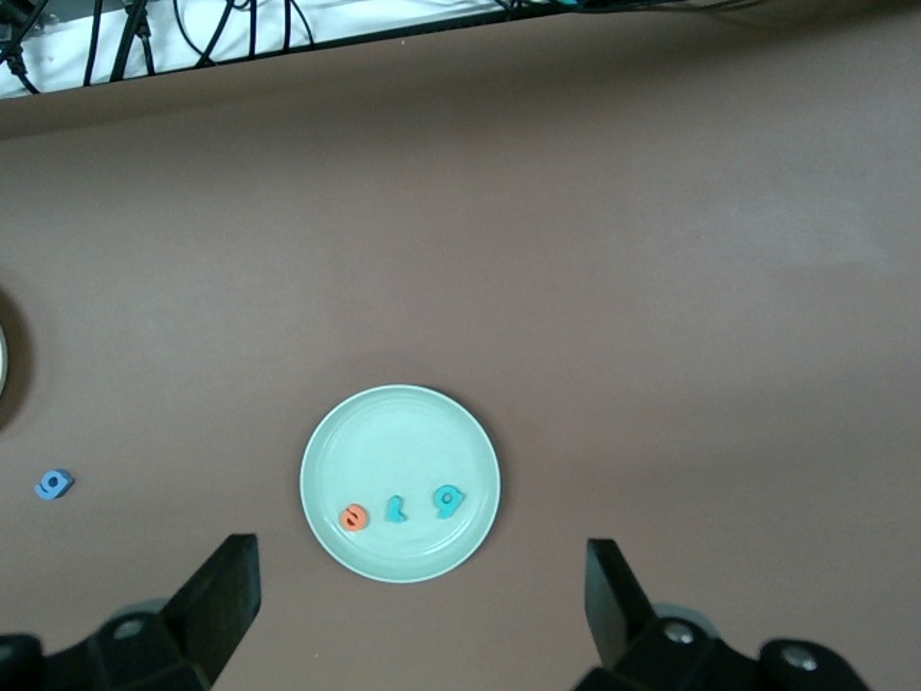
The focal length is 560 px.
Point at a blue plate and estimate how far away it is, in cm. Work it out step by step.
Position in the image: (400, 485)
Edge pixels: (301, 483), (500, 483)
Span in pixels = 500 − 301 = 199 px
Real span ≈ 19.8 cm
Depth = focal length × real span / span in pixels = 560 × 19.8 / 199 = 55.7 cm
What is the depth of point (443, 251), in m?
0.568
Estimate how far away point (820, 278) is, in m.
0.558
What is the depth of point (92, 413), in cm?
58.2
